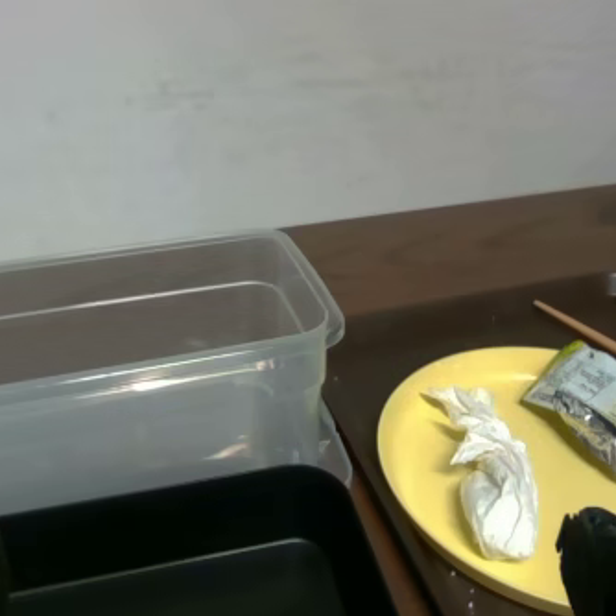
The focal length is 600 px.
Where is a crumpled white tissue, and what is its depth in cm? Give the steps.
Pixel: (493, 474)
Endpoints: (464, 479), (529, 463)
Span in the image = √((529 - 464)² + (479 - 463)²) = 67 px
Real span ≈ 3.3 cm
Depth = focal length · real span / span in the image = 600 · 3.3 / 67 = 29.6 cm
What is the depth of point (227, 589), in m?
0.265
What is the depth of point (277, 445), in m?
0.286
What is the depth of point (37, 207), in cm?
55.2
